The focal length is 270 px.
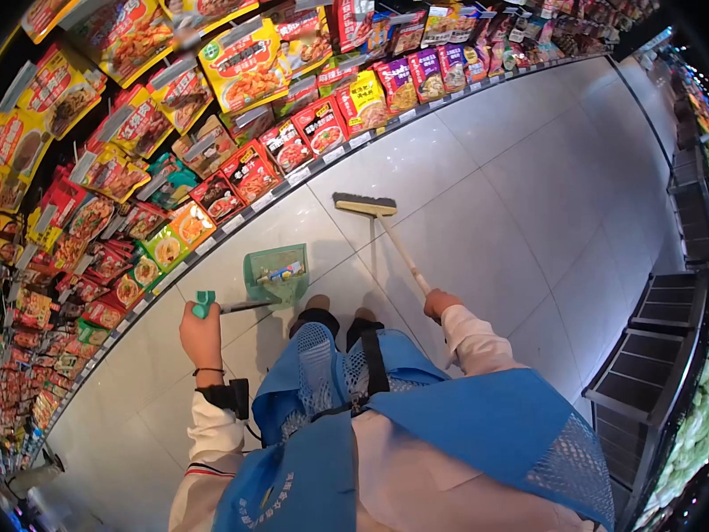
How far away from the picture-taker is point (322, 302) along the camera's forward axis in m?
1.130

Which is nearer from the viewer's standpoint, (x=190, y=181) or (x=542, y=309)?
(x=190, y=181)

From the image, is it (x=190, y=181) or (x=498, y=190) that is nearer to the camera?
(x=190, y=181)

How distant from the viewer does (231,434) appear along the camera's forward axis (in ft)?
0.962

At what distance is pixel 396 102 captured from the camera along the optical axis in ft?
3.269

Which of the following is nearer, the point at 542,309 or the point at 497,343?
the point at 497,343

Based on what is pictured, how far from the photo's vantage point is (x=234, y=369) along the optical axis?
107.6 cm

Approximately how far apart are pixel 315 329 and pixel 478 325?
11.86 inches

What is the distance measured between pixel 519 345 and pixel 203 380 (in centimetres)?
147.5

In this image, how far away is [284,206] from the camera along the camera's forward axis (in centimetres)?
118.4

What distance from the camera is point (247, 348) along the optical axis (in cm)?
111.3

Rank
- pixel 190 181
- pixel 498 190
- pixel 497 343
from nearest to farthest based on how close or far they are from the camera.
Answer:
pixel 497 343, pixel 190 181, pixel 498 190

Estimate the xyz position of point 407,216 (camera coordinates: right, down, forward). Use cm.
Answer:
(23.5, -22.1, 118.9)

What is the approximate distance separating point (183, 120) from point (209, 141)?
10.3 cm

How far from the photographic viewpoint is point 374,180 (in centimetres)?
120.0

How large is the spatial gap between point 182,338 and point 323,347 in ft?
0.844

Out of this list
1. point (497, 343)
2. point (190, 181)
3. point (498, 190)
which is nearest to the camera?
point (497, 343)

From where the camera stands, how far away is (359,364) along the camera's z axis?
1.219 feet

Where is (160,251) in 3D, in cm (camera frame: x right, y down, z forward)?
(-80.3, -6.6, 92.2)

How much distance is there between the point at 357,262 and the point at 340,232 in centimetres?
15.5

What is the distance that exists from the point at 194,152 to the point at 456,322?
759 mm

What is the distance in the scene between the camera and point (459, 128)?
1256 mm

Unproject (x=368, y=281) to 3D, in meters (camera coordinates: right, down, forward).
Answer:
(0.060, 0.065, 1.162)
